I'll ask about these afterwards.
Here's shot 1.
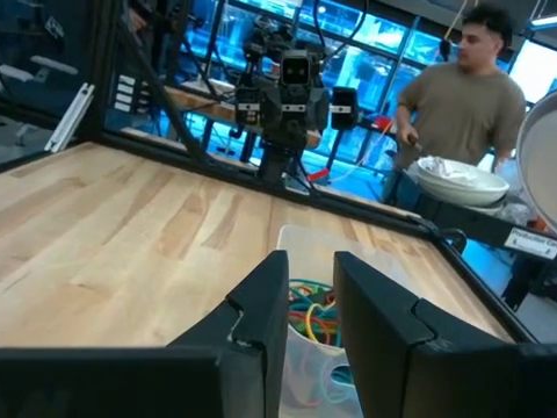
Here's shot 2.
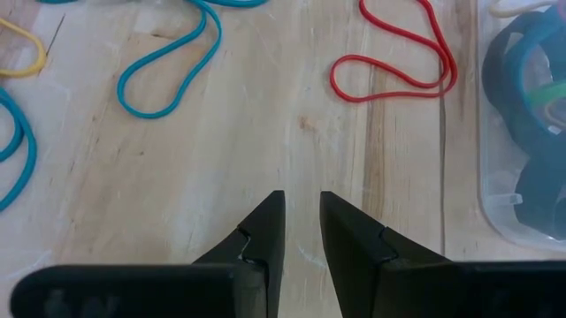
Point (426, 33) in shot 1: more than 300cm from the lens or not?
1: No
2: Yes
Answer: 2
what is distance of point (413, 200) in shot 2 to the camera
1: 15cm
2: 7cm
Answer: 1
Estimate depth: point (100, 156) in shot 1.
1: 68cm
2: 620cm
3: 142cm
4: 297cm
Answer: 1
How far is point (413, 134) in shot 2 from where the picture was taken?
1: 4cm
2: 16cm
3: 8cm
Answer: 2
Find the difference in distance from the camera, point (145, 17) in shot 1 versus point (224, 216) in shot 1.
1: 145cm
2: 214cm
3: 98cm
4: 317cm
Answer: 1
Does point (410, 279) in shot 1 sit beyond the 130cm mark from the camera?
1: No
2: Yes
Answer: 1
